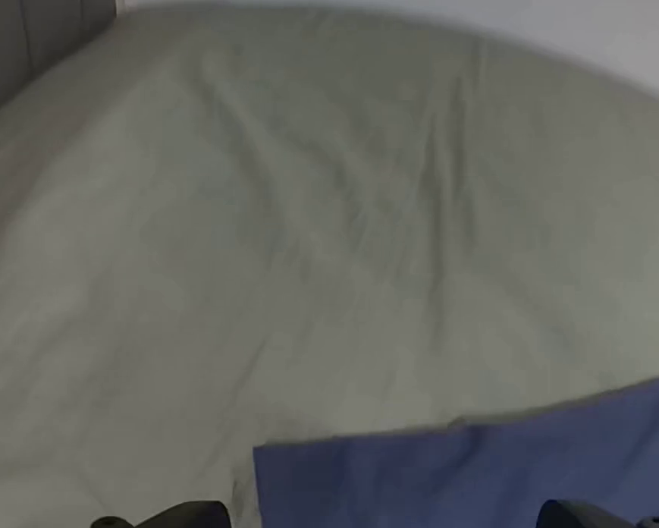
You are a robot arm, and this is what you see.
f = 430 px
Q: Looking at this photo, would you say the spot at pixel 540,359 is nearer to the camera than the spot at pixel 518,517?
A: no
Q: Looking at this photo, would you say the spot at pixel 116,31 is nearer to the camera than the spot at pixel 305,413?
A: no
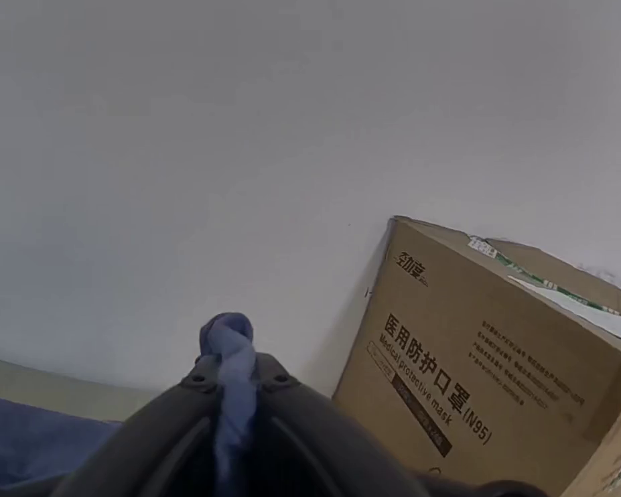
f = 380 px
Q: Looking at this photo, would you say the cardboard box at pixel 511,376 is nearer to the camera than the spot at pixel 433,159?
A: yes
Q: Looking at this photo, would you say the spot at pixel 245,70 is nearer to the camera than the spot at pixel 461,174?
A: yes
